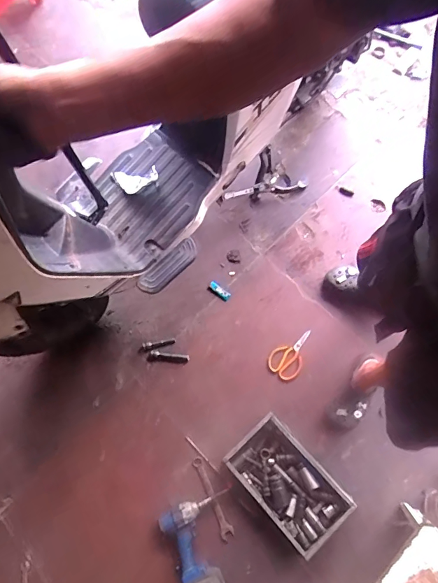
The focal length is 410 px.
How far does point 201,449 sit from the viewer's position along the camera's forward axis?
126.1 cm

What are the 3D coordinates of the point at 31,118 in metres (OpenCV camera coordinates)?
(-0.158, -0.146, 0.345)

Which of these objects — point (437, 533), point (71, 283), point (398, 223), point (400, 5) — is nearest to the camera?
point (400, 5)

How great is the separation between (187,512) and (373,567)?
0.563m

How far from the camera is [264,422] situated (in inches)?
47.85

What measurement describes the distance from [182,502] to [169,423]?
233 mm

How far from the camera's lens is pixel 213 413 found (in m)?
1.290

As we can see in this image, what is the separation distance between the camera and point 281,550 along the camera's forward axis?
1.219 meters

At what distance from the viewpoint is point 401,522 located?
3.921 ft

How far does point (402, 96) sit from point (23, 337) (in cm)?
146.8

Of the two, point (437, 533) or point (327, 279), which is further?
point (327, 279)

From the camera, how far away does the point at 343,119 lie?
144.7 centimetres

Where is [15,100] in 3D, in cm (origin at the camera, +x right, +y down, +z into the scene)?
(-16.9, -15.9, 33.8)

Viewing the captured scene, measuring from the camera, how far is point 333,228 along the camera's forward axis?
1.386 meters

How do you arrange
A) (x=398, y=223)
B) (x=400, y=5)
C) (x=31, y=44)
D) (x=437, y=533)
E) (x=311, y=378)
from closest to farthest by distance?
(x=400, y=5) < (x=398, y=223) < (x=437, y=533) < (x=311, y=378) < (x=31, y=44)

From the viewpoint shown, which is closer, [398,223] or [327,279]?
[398,223]

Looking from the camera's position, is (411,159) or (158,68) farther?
(411,159)

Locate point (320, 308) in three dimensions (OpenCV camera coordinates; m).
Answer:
(0.331, 0.056, 1.327)

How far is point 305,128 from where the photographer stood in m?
1.443

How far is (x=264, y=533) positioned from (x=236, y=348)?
0.557m

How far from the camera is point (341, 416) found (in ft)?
4.041

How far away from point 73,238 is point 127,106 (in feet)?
2.157

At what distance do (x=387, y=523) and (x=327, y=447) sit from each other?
0.907 ft
